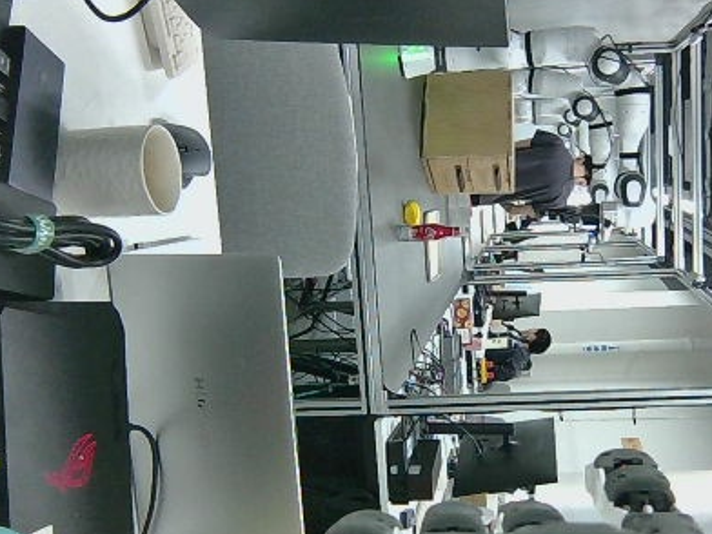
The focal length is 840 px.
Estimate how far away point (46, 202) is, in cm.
71.3
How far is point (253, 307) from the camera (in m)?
0.83
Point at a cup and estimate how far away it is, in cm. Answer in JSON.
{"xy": [117, 169], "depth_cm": 76.5}
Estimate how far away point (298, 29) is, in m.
0.82
